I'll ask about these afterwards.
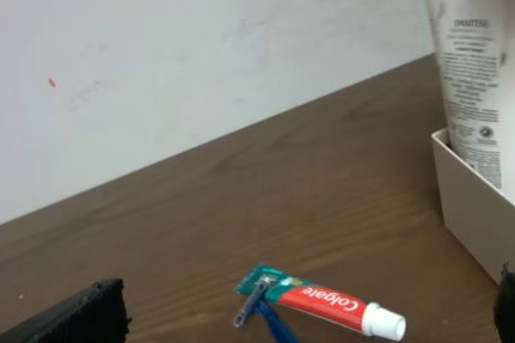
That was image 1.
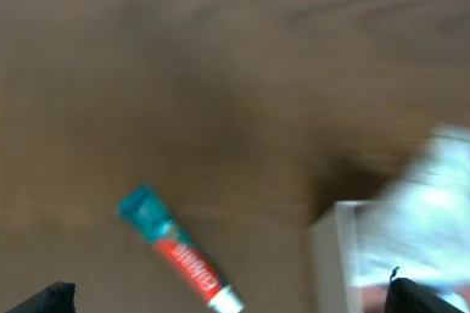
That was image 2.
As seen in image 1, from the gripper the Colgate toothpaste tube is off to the right.
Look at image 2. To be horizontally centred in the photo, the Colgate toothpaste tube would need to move right.
